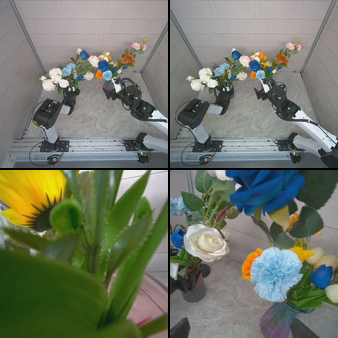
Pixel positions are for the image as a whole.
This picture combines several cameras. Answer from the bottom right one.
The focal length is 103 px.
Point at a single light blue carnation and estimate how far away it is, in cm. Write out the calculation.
Position in the image: (275, 273)
Opposite edges: (258, 294), (292, 251)
Span in the image = √((292 − 258)² + (294 − 251)²) = 55 px
Actual span ≈ 6.9 cm
Depth = focal length × actual span ÷ span in the image = 103 × 6.9 ÷ 55 = 12.9 cm
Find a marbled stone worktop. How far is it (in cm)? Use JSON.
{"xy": [224, 310], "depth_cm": 45.6}
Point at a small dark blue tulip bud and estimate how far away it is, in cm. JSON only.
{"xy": [177, 238], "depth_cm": 21.3}
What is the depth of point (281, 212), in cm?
9.7
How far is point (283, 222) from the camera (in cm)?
10.1
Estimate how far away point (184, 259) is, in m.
0.301
